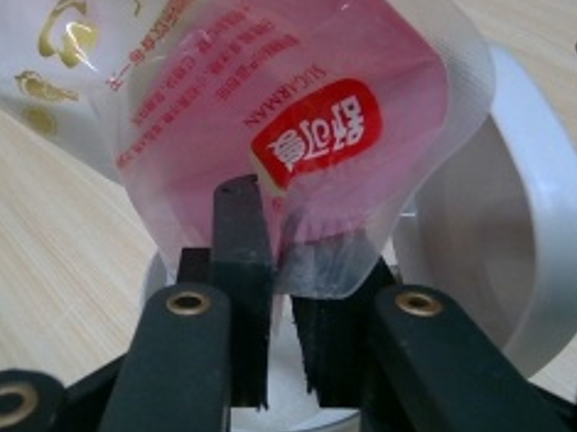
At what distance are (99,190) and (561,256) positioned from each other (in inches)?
11.26

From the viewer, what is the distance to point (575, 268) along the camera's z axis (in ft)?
0.315

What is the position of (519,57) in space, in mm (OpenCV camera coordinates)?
(160, -112, 388)

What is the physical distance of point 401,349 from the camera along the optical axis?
2.68 inches

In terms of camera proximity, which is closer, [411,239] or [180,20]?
[180,20]

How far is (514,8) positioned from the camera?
42.2 cm

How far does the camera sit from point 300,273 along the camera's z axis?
86 mm

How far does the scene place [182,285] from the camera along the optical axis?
0.076 metres

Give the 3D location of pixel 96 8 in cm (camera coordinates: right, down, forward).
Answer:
(-3.7, -4.0, 9.6)

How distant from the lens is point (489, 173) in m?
0.121

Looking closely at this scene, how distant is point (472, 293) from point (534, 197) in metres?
0.052

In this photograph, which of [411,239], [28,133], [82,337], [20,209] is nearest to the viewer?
[411,239]

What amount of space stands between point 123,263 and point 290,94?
0.237 metres

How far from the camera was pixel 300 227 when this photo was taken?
0.289 ft

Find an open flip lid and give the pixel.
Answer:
(519, 234)

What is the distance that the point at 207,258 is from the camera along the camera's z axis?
91mm

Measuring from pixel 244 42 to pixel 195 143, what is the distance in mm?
21

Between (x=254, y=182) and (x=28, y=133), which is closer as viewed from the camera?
(x=254, y=182)
